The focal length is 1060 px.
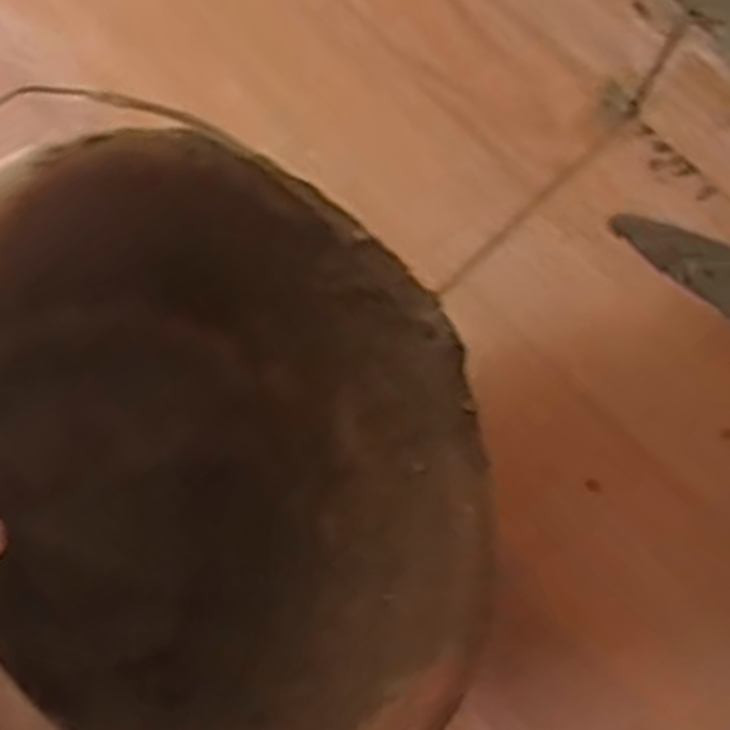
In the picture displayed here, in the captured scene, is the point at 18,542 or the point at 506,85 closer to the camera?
the point at 18,542

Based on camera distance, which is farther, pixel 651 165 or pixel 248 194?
pixel 651 165

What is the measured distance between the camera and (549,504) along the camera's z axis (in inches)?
22.54

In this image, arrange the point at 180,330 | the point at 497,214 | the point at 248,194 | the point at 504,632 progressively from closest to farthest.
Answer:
the point at 248,194
the point at 180,330
the point at 504,632
the point at 497,214

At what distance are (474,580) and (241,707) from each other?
0.11m

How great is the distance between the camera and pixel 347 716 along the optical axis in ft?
1.29

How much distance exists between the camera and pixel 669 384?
0.60 m

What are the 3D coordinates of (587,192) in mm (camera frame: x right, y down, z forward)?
(129, -100, 627)

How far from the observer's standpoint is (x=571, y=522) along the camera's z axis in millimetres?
572

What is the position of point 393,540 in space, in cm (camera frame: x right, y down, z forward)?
(1.2, 7.4, 45.0)

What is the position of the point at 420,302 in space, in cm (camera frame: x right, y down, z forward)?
(2.3, -2.6, 45.2)

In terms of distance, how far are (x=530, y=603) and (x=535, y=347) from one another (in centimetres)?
14.0

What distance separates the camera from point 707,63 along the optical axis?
1.826 ft

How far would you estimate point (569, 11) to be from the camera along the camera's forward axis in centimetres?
60.4

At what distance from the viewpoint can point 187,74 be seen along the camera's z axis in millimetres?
631

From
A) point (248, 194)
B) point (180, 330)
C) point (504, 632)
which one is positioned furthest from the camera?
point (504, 632)

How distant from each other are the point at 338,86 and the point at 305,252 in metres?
0.22

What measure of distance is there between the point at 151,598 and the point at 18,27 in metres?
0.37

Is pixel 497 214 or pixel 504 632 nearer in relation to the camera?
pixel 504 632

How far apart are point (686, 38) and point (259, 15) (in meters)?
0.25

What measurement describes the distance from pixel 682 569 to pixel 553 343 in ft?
0.46

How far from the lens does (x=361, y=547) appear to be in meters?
0.46

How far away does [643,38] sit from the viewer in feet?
1.89
